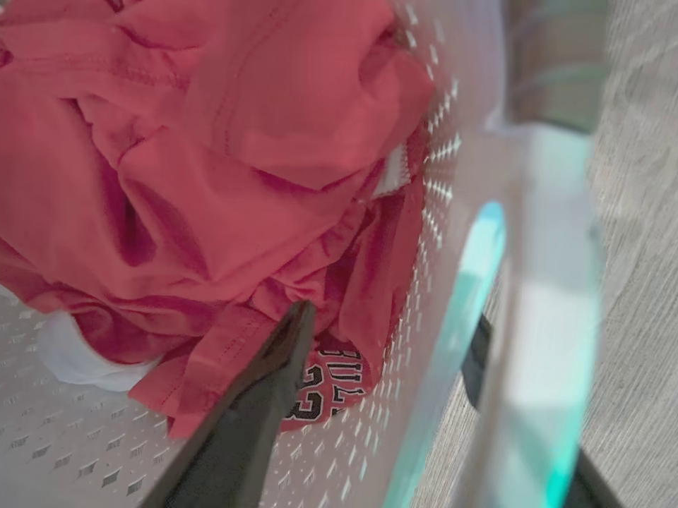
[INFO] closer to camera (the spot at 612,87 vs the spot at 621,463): the spot at 612,87
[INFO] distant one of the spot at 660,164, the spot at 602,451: the spot at 602,451
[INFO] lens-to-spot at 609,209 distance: 17.8 centimetres
